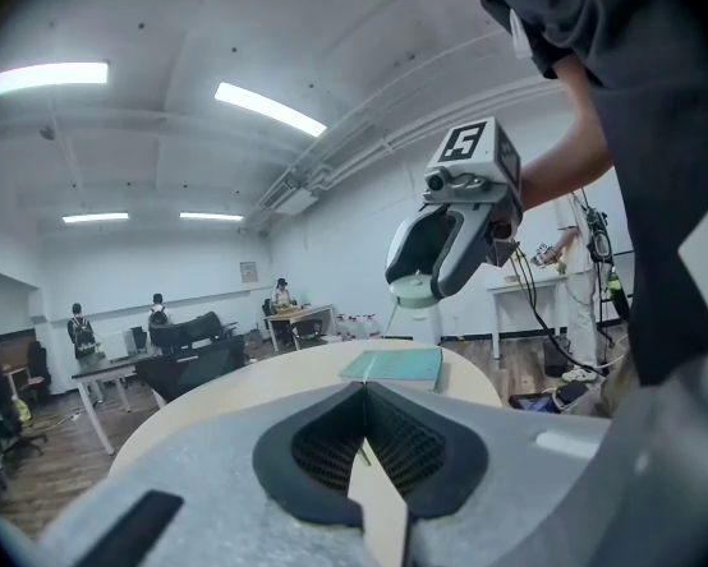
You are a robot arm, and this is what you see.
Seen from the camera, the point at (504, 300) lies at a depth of 207 cm.
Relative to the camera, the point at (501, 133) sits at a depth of 13 cm.
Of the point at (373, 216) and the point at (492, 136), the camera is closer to the point at (492, 136).
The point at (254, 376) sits 70 cm from the camera.
